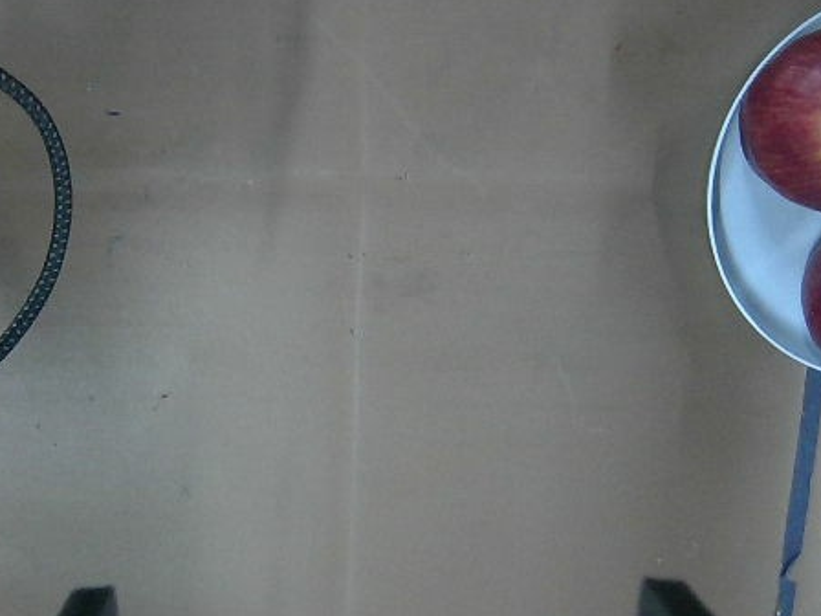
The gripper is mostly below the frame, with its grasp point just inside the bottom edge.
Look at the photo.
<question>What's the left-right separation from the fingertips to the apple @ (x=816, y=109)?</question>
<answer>0.19 meters to the right.</answer>
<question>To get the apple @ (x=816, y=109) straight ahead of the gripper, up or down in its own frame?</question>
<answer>Up.</answer>
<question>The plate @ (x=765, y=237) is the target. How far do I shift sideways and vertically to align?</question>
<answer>0.21 meters to the right / 0.06 meters up.</answer>
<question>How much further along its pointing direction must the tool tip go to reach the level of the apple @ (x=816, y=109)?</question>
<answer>0.19 meters.</answer>
